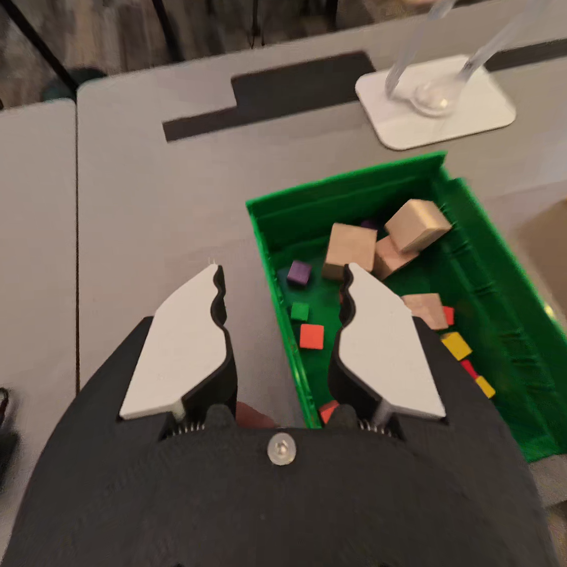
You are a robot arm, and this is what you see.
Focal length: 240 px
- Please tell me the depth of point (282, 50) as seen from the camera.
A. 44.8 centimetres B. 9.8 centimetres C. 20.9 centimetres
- A.
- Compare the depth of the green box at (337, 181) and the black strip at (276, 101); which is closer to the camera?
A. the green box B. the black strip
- A.
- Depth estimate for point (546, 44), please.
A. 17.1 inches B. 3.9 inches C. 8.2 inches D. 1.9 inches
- A.
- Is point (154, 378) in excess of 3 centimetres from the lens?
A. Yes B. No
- A.
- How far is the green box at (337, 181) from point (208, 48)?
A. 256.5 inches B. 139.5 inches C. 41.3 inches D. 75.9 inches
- D.
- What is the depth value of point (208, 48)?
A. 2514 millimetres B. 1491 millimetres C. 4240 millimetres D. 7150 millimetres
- B.
